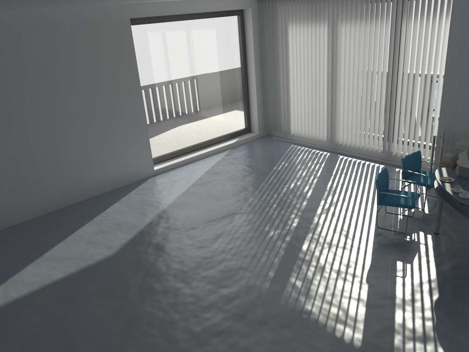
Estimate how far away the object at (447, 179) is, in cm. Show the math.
Opposite edges: (439, 178), (454, 180)
Real size ~ 18.3 cm
Size in pixels = sqrt((454 - 439)**2 + (180 - 178)**2) = 15 px
Focal length ~ 410 px
Distance from the camera = focal length * real size / size in pixels = 410 * 18.3 / 15 = 500.2 cm
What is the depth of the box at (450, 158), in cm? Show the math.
Opposite edges: (442, 157), (457, 157)
Real size ~ 25.6 cm
Size in pixels = 457 - 442 = 15 px
Distance from the camera = focal length * real size / size in pixels = 410 * 25.6 / 15 = 699.7 cm
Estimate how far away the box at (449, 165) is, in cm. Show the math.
Opposite edges: (439, 164), (457, 164)
Real size ~ 28.5 cm
Size in pixels = 457 - 439 = 18 px
Distance from the camera = focal length * real size / size in pixels = 410 * 28.5 / 18 = 649.2 cm
